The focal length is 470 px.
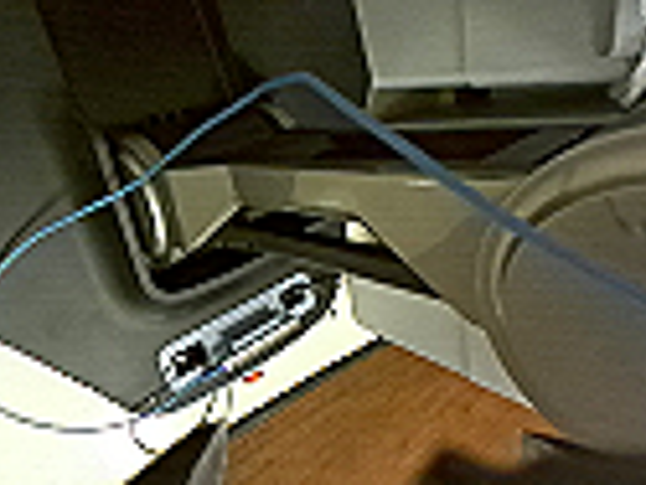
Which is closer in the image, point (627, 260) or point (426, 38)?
point (627, 260)

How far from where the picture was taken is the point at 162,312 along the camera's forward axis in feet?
1.578

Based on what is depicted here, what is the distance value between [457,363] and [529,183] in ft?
2.938

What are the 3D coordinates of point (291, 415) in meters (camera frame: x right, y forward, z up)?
(-0.077, 1.137, -0.422)

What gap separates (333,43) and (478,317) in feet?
1.741

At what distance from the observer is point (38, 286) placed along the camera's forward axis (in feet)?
1.351

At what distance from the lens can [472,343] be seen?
955 mm

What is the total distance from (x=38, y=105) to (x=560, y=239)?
16.88 inches

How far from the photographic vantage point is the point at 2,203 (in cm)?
39.4

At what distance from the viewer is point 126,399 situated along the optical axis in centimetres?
47.6

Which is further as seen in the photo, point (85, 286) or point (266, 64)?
point (266, 64)

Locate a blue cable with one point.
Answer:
[297,79]

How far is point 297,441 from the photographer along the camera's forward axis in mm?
1157

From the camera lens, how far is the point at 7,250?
396mm

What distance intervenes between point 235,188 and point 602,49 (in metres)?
0.561

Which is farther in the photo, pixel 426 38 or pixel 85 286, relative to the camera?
pixel 426 38

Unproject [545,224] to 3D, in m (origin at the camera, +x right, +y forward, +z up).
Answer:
(0.079, 0.172, 0.006)

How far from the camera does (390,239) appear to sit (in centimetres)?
24.2
